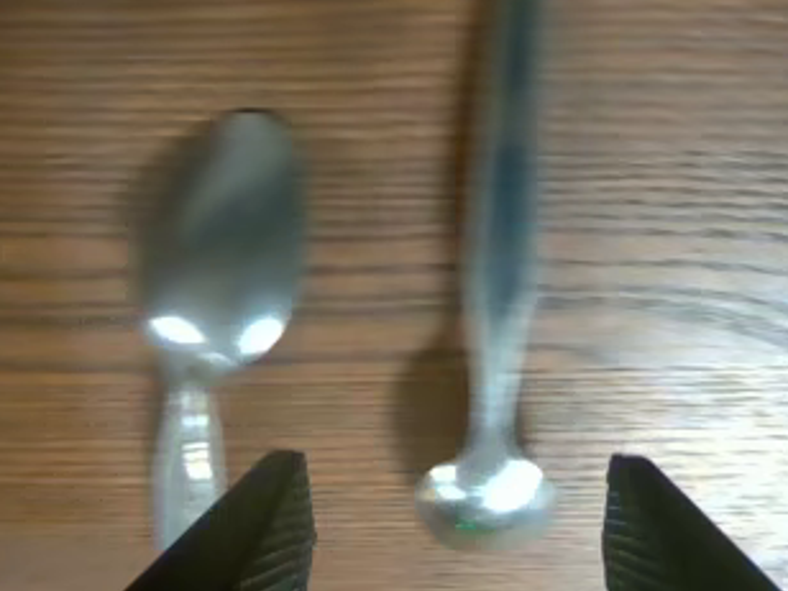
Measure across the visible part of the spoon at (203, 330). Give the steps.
Physical size ≈ 2.5 cm
Edges: (147, 330), (282, 330)
Size in the image = 282 - 147 = 135 px
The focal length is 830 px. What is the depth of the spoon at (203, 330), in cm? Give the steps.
Distance = focal length · physical size / size in the image = 830 · 2.5 / 135 = 15.4 cm
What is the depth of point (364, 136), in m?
0.144
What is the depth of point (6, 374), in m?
0.161
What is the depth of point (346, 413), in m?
0.164
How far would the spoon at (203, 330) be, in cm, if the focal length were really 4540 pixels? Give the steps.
Distance = focal length · physical size / size in the image = 4540 · 2.5 / 135 = 84.1 cm
